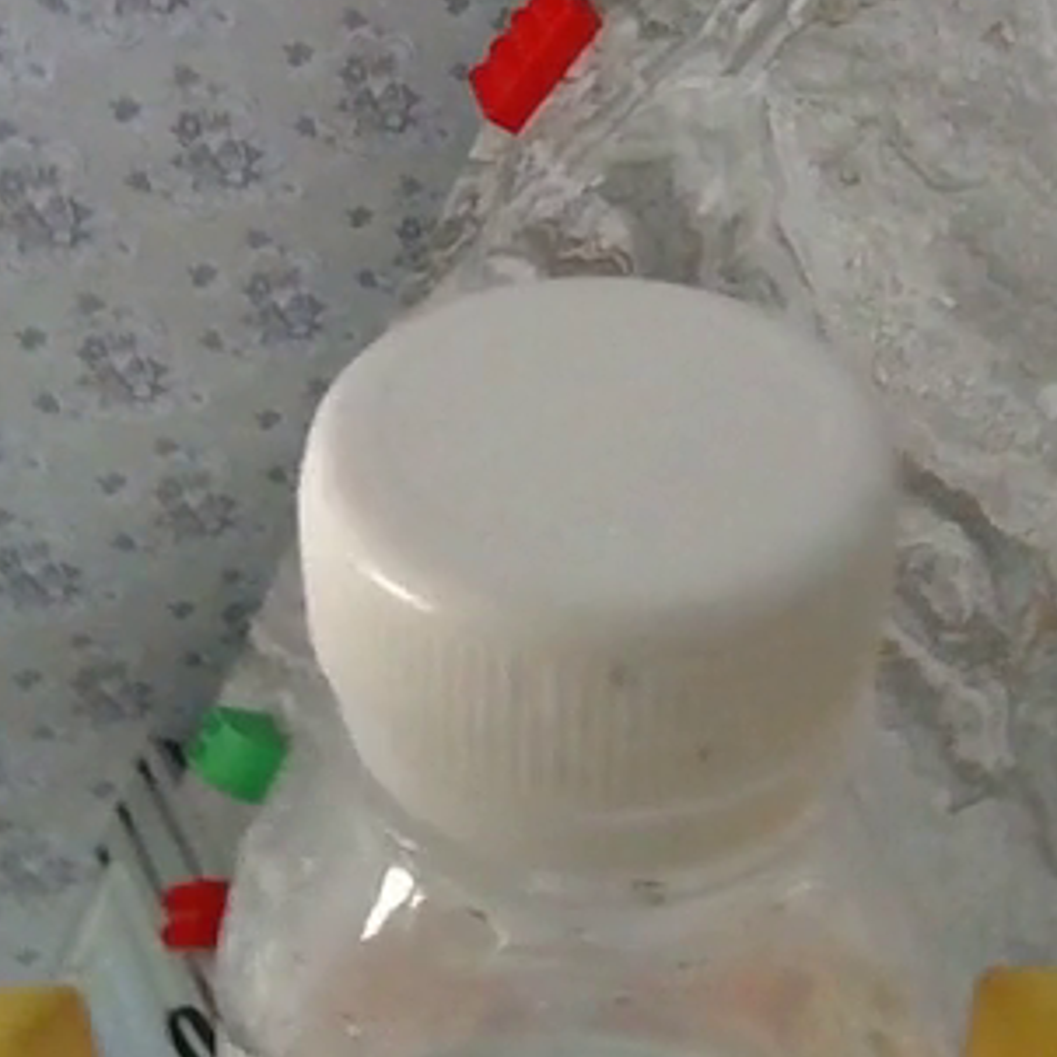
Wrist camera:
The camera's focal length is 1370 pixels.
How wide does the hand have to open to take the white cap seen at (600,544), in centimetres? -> 3.5 cm
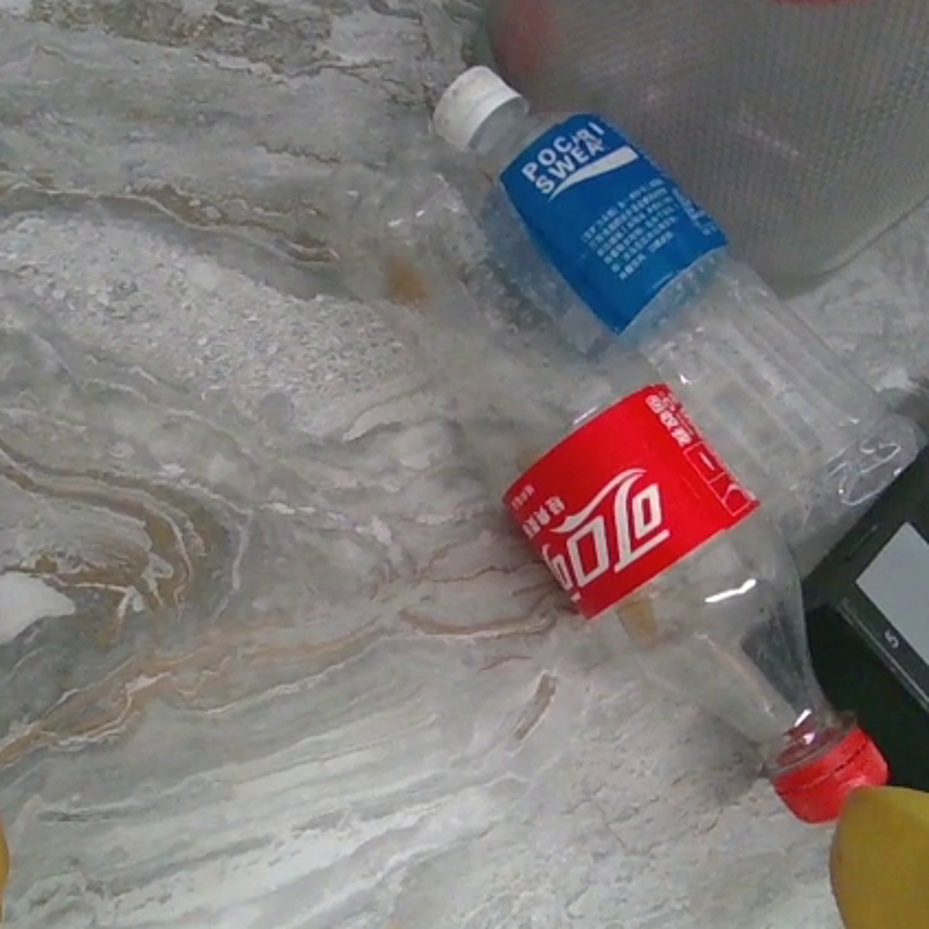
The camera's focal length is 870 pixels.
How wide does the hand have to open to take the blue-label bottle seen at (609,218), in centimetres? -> 4.8 cm
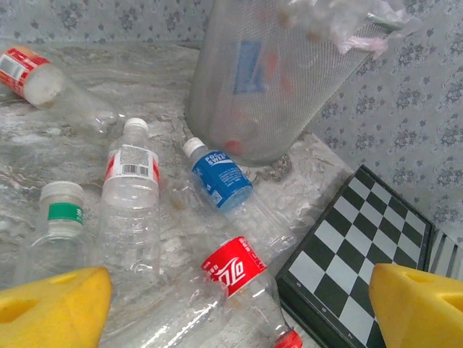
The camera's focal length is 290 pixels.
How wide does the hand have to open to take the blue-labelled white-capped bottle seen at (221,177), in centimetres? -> 5.2 cm
